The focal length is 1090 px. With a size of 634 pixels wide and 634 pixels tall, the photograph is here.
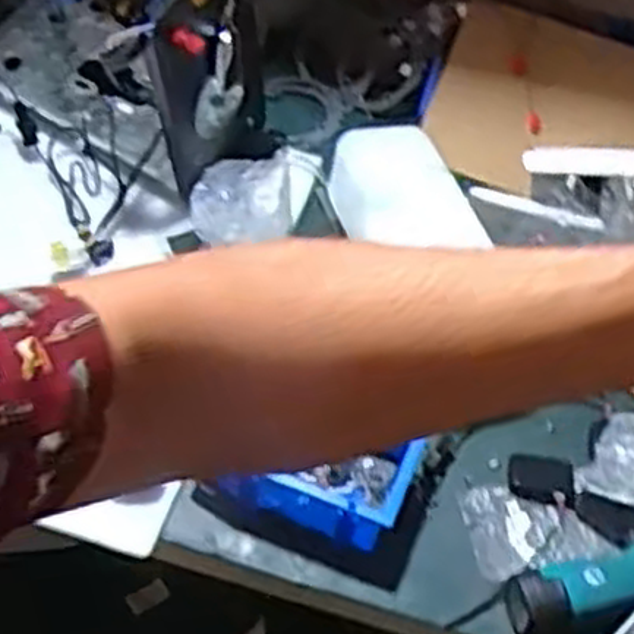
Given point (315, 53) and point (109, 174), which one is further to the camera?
point (315, 53)

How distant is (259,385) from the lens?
0.39 m

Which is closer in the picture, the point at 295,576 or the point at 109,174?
the point at 295,576

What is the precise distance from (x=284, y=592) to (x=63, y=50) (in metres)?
0.59

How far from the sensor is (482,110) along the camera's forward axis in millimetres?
1205

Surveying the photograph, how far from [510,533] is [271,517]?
20.9cm

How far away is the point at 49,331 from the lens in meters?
0.35

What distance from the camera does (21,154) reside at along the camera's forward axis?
1105 mm

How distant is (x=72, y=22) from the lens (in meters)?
1.13

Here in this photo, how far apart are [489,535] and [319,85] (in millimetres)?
558

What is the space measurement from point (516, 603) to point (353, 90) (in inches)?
24.16

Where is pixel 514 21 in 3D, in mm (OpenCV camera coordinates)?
(204, -305, 1174)

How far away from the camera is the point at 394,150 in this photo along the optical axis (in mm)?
1053

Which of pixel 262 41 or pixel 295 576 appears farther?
pixel 262 41

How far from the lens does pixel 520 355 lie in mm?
402

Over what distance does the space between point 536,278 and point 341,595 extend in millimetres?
554

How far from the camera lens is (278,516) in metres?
0.92

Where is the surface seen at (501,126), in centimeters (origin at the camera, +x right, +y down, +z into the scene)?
(19.7, -20.3, 120.4)

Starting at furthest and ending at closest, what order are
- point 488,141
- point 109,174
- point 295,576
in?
point 488,141, point 109,174, point 295,576

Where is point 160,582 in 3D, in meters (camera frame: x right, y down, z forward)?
(-0.229, 0.388, 1.556)

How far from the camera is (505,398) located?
16.22 inches

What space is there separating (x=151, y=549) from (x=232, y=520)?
0.08 meters

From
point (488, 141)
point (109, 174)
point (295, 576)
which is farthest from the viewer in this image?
point (488, 141)
